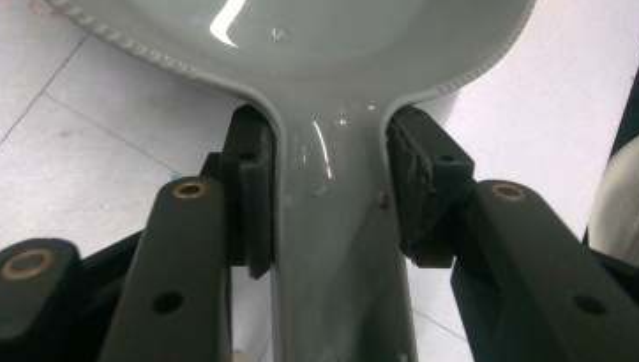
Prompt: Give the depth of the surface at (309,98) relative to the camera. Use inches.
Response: 4.1 in.

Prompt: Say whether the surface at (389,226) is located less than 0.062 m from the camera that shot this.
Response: Nope.

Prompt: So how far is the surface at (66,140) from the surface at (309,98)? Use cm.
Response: 6.9 cm.

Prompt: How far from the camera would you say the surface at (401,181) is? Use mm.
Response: 92 mm.

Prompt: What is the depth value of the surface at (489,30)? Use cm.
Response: 11.5 cm.

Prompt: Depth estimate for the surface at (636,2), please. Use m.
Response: 0.199 m.

